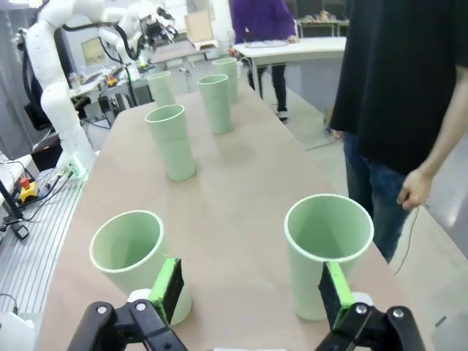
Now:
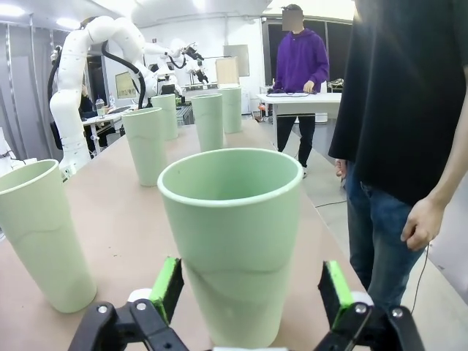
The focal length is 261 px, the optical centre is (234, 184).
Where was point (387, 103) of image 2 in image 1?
[389, 91]
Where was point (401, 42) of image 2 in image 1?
[405, 39]
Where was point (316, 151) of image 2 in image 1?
[292, 90]
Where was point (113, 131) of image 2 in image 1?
[89, 101]
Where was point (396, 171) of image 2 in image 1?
[394, 146]
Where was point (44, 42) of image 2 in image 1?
[2, 25]
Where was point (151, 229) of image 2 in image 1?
[209, 229]
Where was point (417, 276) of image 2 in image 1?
hidden
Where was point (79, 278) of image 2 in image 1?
[186, 297]
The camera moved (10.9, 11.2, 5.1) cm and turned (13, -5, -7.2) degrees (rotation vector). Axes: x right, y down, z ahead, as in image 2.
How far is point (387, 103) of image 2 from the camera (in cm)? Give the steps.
Same point in image 1: (389, 91)
Lens distortion: too large to triangulate
Estimated depth ≈ 44.7 cm
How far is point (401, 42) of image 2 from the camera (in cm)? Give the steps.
Same point in image 1: (405, 39)
Lens distortion: too large to triangulate
Estimated depth ≈ 37.5 cm
